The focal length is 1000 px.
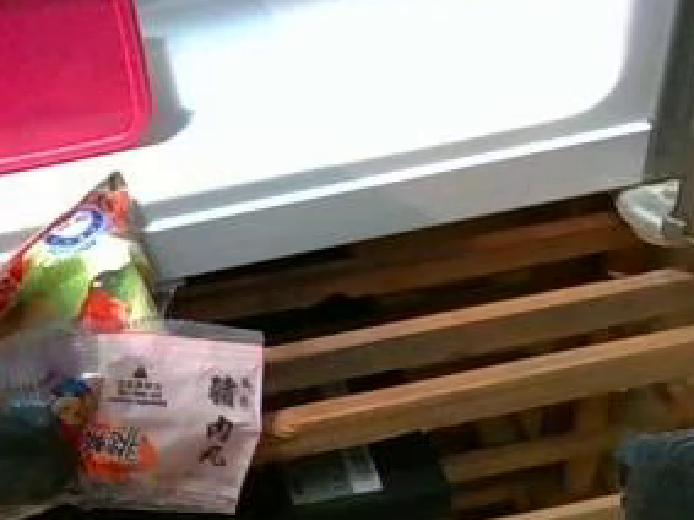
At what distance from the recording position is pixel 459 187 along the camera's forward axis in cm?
33.0

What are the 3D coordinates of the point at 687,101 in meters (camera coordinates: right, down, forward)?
(0.103, -0.048, 0.327)

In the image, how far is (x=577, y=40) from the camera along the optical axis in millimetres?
338

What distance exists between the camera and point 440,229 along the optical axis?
34.6cm

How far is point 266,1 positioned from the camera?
400 millimetres

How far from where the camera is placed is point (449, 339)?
326mm

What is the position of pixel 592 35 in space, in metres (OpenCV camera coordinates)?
(0.076, -0.070, 0.335)

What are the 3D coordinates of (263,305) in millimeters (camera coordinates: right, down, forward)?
(-29, 16, 335)

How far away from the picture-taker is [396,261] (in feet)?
1.14

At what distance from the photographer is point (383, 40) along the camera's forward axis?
0.36 meters

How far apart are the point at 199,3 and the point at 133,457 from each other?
0.21 meters

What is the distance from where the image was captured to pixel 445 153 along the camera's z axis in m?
0.32

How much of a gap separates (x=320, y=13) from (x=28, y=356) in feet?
0.60

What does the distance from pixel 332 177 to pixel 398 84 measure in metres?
0.04

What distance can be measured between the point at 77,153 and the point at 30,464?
0.376 ft

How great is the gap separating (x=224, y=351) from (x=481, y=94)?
0.12 meters

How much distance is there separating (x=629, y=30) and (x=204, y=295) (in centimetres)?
15.6

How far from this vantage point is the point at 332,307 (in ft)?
1.16
